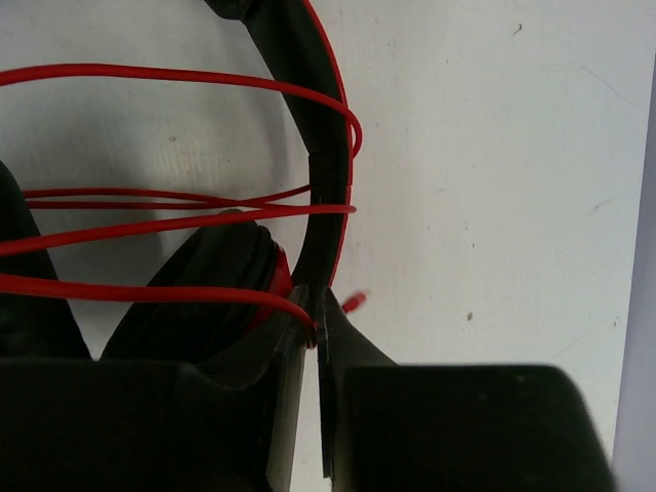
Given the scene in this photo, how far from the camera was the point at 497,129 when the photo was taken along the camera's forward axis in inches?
10.90

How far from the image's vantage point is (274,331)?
109 millimetres

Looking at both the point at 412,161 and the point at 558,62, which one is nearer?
the point at 412,161

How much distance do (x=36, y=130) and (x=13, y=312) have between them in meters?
0.092

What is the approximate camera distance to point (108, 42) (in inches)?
6.71

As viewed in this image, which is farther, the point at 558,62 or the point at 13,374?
the point at 558,62

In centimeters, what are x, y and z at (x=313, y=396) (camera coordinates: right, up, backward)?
(-1.0, -9.1, -25.3)

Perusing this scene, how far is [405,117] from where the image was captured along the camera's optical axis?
0.243m

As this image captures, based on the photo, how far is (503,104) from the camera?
0.275m

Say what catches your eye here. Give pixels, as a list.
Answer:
- slippery cable [155, 228]

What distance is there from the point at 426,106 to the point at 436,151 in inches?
1.13

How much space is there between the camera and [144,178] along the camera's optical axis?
0.187 meters

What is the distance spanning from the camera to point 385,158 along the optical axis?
0.242 metres

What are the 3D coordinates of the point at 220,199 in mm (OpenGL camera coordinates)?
(-54, 27, -203)

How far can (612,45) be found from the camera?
312 mm

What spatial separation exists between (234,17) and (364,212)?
0.124 meters

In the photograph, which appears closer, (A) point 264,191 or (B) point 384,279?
(A) point 264,191
